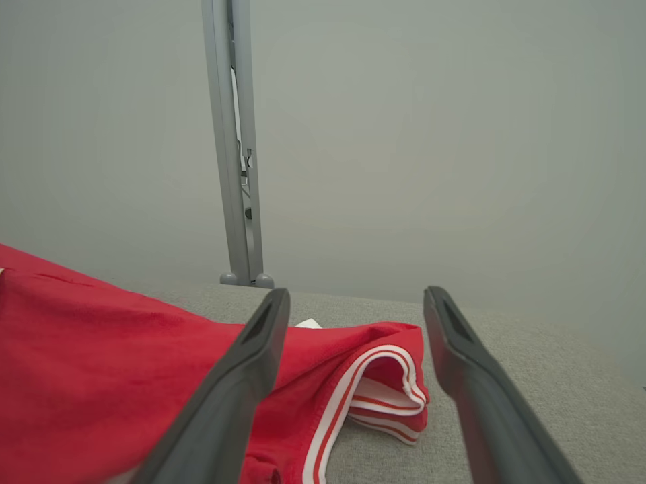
Operator: Depth estimate for the spot at (184, 387), please. Report lengths in inches. Answer in a sentence.
Robot: It's roughly 7.8 inches from the lens.
Operator: How far away from the viewer does the spot at (158, 411) sit in inches? Answer in a sentence.
Robot: The spot at (158, 411) sits about 7.5 inches away.
Operator: How far is the spot at (412, 264) from where the picture was taken in inches? Answer in a sentence.
Robot: I'd say 25.9 inches.
Operator: How much depth separates the spot at (516, 158) from the spot at (398, 279) in inches? Tell me briefly.
Robot: by 4.6 inches
Operator: What's the camera's distance to the spot at (22, 130) in inches? Answer in a sentence.
Robot: The spot at (22, 130) sits about 27.6 inches away.
Operator: Give the depth of the spot at (607, 103) relative to the camera. Report lengths in inches. Answer in a sentence.
Robot: It's 19.7 inches away.
